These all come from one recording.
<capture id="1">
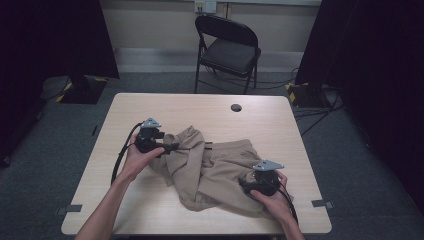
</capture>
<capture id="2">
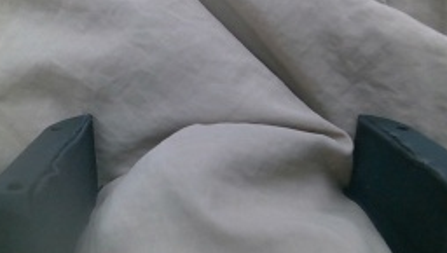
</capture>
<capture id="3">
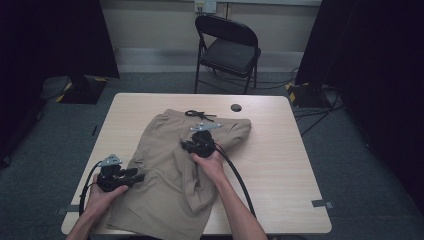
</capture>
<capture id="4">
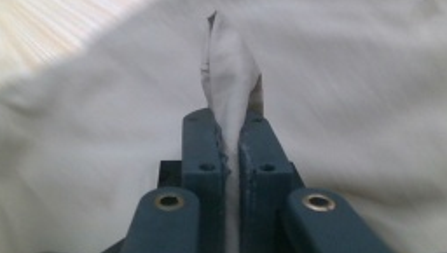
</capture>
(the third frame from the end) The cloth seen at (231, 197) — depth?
About 0.085 meters.
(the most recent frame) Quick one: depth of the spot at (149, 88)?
About 0.215 meters.
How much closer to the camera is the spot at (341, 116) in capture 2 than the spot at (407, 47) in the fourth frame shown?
0.089 meters.
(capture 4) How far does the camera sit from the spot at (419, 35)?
About 0.195 meters.
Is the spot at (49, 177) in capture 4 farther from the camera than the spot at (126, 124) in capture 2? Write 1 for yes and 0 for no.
1
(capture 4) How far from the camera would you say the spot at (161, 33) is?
About 0.238 meters.
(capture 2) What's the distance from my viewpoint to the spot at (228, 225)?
About 0.081 meters.
